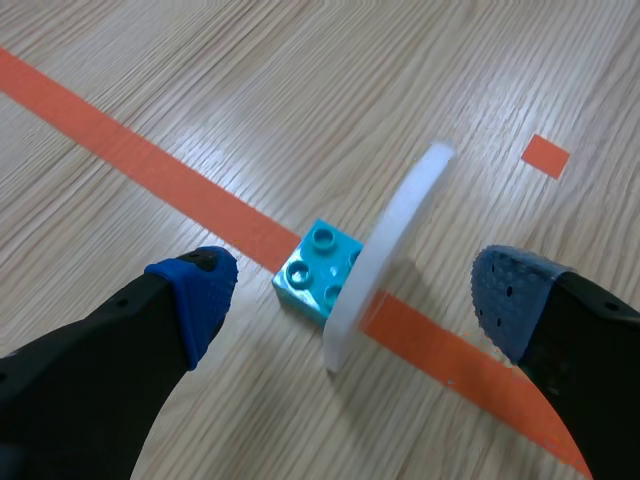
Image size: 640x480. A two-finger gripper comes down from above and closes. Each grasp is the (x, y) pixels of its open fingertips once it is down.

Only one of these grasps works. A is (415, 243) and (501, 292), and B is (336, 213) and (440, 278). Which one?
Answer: B

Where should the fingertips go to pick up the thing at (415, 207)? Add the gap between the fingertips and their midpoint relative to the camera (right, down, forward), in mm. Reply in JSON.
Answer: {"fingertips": [[333, 238], [420, 287]], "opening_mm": 32, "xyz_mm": [17, 5, 125]}

